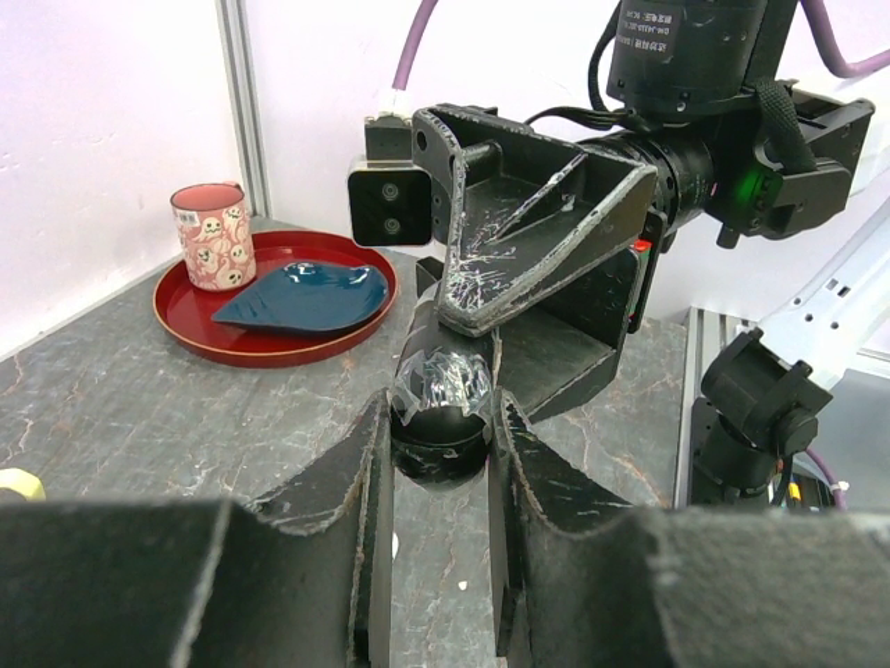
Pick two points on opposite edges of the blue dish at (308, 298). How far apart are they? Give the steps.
Physical span ≈ 18.3 cm
Opposite edges: (234, 298), (385, 298)
Span in the image = 385 − 234 = 151 px
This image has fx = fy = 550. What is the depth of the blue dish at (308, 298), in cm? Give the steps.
Distance from the camera = focal length × physical span ÷ span in the image = 550 × 18.3 ÷ 151 = 66.7 cm
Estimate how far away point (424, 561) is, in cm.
43.6
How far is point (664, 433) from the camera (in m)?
0.572
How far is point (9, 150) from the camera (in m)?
0.575
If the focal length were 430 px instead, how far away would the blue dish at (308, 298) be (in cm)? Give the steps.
Distance from the camera = focal length × physical span ÷ span in the image = 430 × 18.3 ÷ 151 = 52.1 cm
